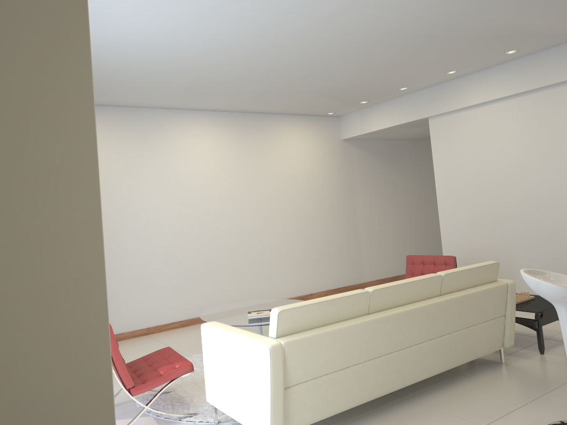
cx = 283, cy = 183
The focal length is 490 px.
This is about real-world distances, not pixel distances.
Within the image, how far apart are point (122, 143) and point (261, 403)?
4.77m

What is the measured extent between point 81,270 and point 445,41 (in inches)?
203

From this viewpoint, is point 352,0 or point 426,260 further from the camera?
point 426,260

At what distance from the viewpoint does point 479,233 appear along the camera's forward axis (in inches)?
271

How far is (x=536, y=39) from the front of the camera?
216 inches

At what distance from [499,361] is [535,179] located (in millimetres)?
2723

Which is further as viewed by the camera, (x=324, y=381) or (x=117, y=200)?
(x=117, y=200)

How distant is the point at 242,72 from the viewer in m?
5.78

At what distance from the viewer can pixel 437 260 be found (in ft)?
19.8

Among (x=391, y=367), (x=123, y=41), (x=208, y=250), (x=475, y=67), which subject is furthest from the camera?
(x=208, y=250)

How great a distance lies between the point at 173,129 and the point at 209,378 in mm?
4429

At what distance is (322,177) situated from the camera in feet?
28.6

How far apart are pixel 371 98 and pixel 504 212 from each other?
8.67ft

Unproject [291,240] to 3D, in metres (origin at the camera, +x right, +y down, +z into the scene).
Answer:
(0.13, 0.95, 8.22)

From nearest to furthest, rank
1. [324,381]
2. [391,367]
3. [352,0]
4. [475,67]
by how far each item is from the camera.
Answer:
[324,381] → [391,367] → [352,0] → [475,67]

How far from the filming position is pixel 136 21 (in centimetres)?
406

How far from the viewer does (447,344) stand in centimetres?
385

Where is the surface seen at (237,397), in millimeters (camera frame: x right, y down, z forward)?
(-305, 1412, 3233)

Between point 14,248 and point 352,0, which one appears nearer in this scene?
point 14,248

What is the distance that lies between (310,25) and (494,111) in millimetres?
3385

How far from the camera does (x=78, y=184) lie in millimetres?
934

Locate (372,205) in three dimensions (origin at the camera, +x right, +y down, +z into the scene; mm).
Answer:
(1706, 410, 9353)

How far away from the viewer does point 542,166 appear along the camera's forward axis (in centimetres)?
611
